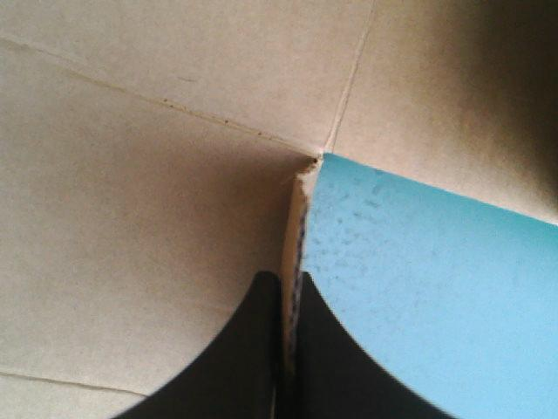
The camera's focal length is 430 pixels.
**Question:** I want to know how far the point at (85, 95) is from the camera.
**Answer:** About 0.174m

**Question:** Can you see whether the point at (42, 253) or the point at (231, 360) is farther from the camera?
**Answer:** The point at (42, 253)

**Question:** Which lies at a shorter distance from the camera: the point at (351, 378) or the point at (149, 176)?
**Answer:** The point at (351, 378)

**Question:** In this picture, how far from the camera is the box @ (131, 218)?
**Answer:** About 0.189m

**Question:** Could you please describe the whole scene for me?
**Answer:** Tan cardboard with several fold lines fills the left side and the top of the view, and a smooth light blue surface covers the lower right. A thin cardboard edge runs down between them towards two dark, blurry gripper fingers at the bottom. The upper right corner is in dark shadow.

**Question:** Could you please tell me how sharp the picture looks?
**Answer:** Somewhat soft and grainy.

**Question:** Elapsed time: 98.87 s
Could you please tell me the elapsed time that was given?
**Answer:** The elapsed time is 98.87 s.

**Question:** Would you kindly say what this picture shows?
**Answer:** It is a close view of brown cardboard with creases and a raised edge, next to a flat blue surface, with dark gripper fingers at the bottom.

